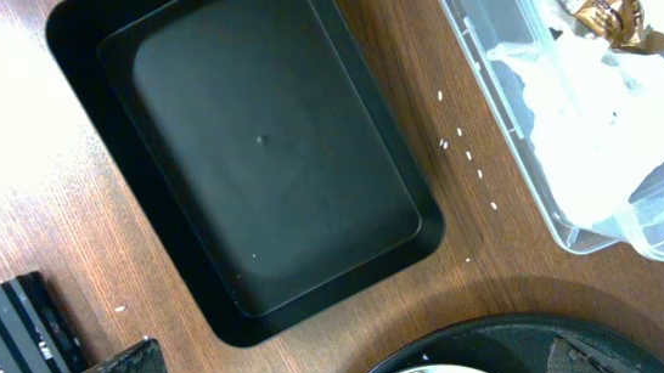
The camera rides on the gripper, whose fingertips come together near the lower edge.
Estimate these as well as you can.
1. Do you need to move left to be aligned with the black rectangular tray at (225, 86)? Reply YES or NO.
YES
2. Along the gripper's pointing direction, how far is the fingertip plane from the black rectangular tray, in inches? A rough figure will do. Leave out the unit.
10
